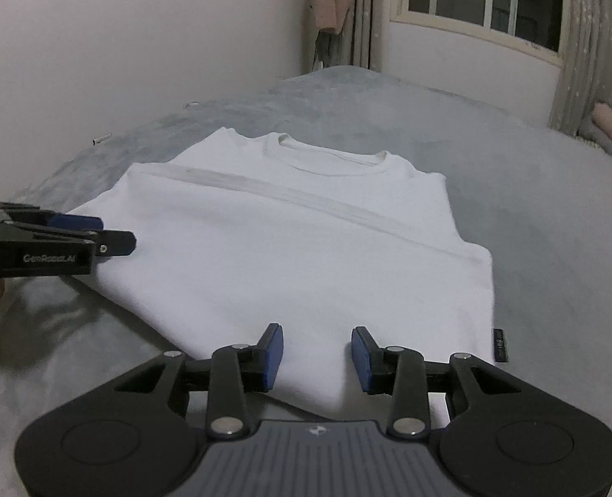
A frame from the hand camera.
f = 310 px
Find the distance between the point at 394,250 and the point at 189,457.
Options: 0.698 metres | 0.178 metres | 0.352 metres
0.178 metres
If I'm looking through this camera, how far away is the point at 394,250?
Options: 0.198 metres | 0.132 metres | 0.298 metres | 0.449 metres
0.198 metres
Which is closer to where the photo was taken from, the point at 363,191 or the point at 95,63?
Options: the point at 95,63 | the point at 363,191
the point at 363,191
